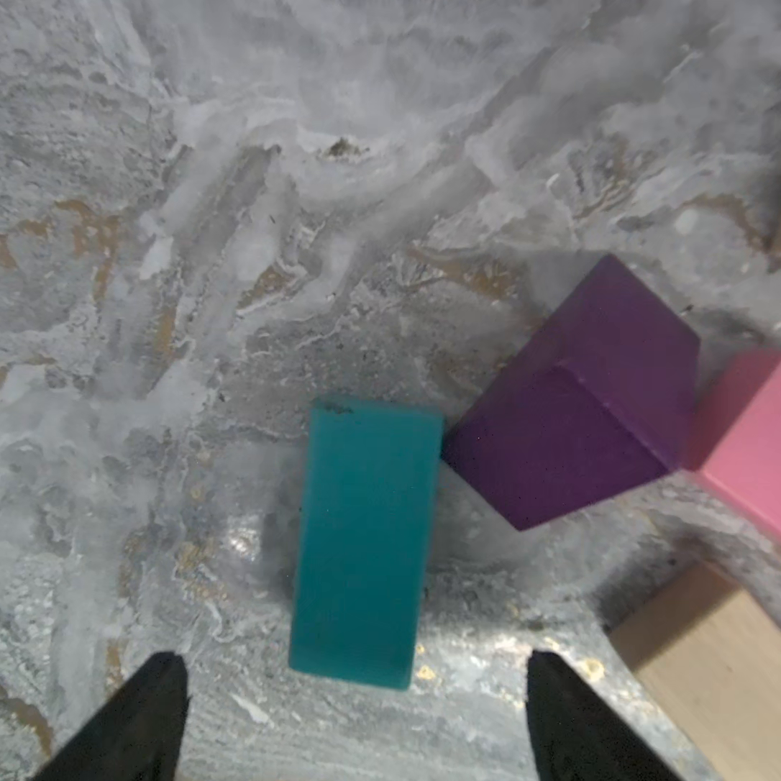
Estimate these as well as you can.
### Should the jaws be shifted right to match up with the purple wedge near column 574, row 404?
Yep.

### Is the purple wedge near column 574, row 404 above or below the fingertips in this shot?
In the shot, the purple wedge near column 574, row 404 is above the fingertips.

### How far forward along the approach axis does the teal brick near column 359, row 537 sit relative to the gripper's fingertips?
I'd say 2.1 cm.

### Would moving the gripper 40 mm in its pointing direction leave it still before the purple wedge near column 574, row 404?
Nope.

